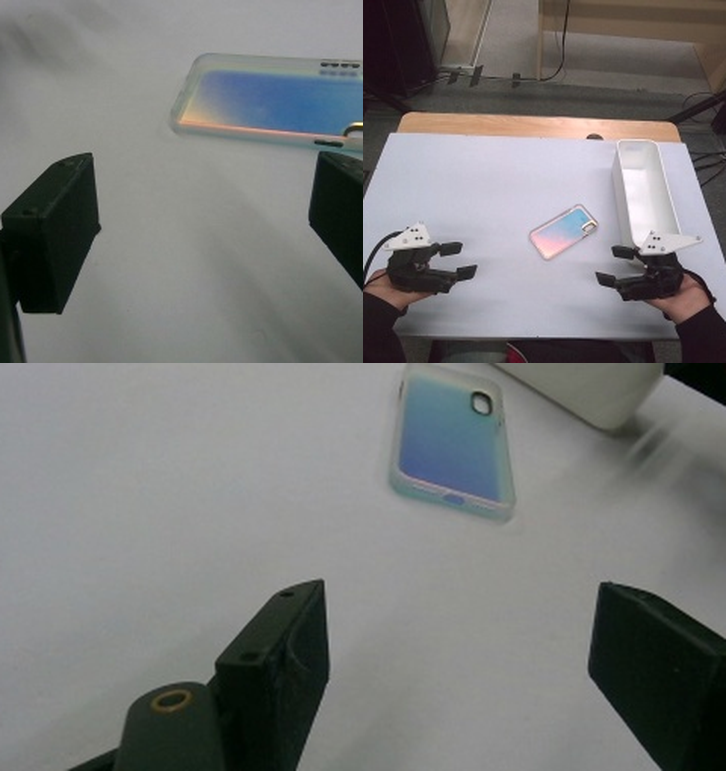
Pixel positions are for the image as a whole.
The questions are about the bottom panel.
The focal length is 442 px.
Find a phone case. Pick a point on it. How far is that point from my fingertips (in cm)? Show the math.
Where the fingertips would meet: at (454, 614), depth ≈ 11.2 cm
Phone case: at (452, 441), depth ≈ 28.9 cm
Ahead = object depth - fingertip depth = 28.9 - 11.2 = 17.7 cm
Right of the fingertips ≈ 1.5 cm
Down from the fingertips ≈ -11.1 cm
Distance = √(ahead² + right² + down²) = √(17.7² + 1.5² + (-11.1)²) = 20.9 cm
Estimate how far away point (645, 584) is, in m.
0.26
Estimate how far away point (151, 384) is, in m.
0.24
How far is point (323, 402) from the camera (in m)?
0.28
